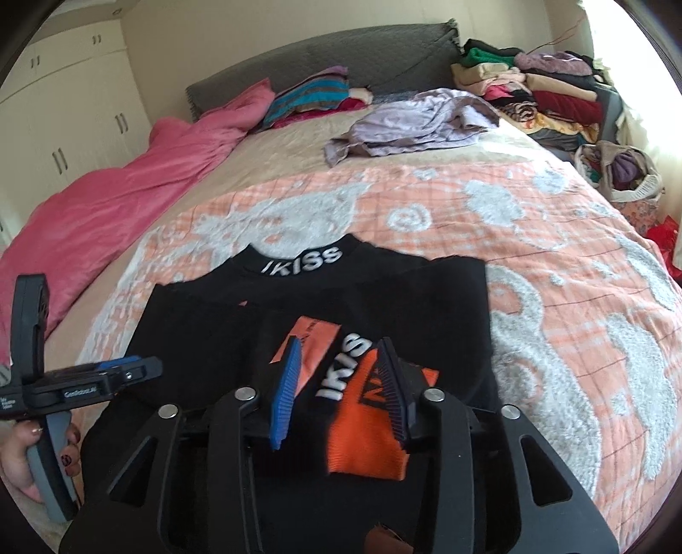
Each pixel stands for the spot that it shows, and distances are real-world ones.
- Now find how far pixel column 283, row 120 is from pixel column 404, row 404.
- 172 cm
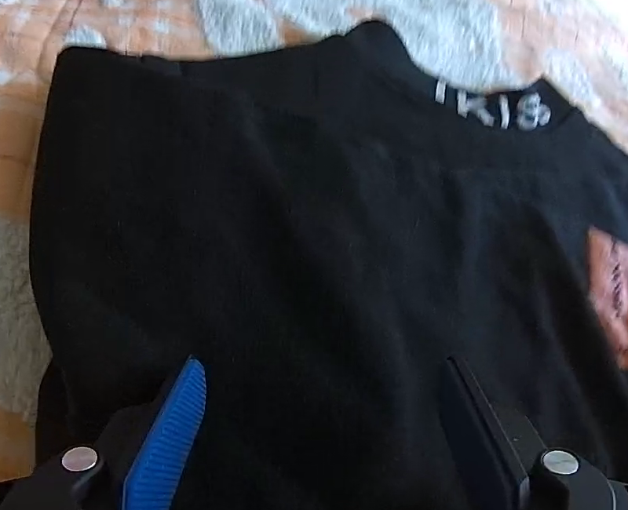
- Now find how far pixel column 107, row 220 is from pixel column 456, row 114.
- 18 cm
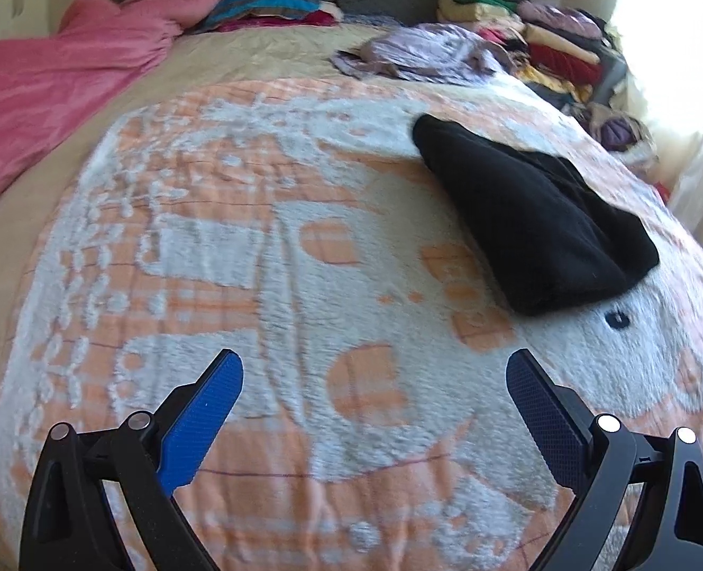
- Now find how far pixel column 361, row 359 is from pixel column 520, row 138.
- 49 cm
